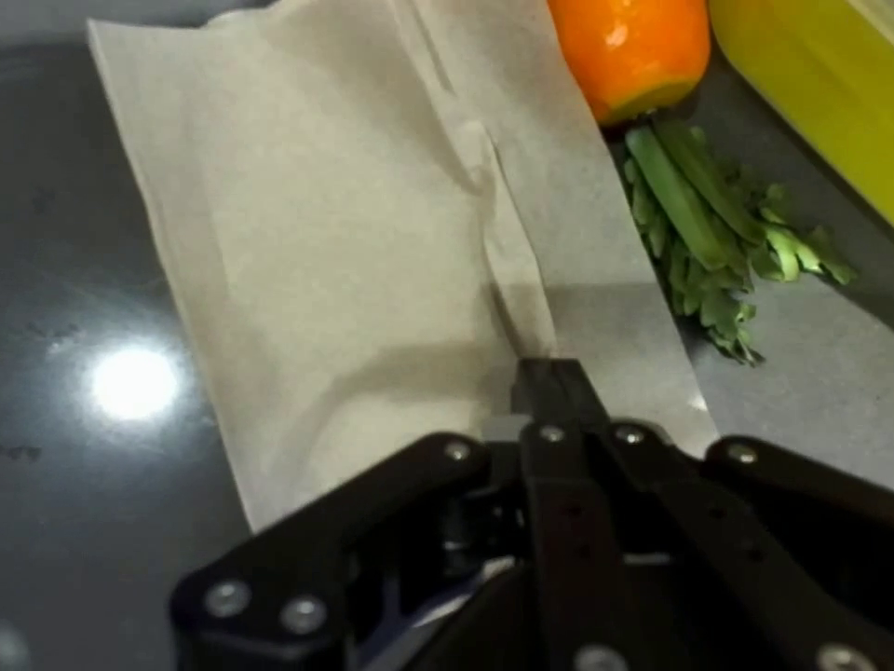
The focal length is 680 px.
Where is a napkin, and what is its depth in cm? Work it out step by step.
Pixel: (337, 213)
Edge pixels: (178, 309), (614, 165)
Size in pixels = sqrt((614 - 178)**2 + (309 - 165)**2) = 459 px
Actual size ~ 11.7 cm
Distance from the camera = focal length * actual size / size in pixels = 680 * 11.7 / 459 = 17.3 cm
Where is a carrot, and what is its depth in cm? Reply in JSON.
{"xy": [630, 50], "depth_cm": 15.9}
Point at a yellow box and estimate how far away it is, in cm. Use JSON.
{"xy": [869, 140], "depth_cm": 16.6}
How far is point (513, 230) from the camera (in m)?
0.176
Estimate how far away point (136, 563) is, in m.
0.182
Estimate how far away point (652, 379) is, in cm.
17.7
